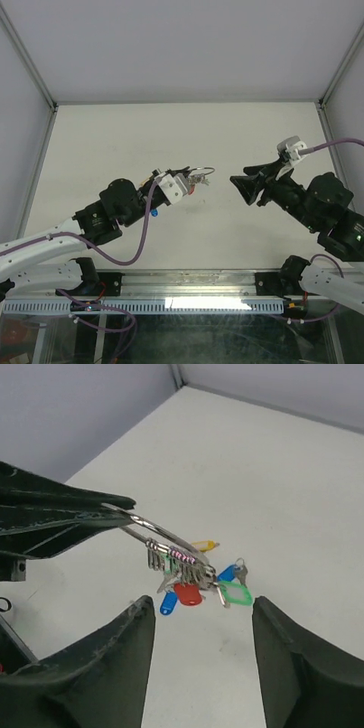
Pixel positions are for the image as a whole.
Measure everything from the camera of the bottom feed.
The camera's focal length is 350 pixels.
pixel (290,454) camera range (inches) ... 27.5
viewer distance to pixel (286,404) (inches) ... 31.6
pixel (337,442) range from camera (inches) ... 27.0
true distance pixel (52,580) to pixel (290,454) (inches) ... 20.4
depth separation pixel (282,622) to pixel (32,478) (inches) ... 4.0
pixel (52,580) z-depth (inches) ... 26.0
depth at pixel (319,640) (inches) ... 3.7
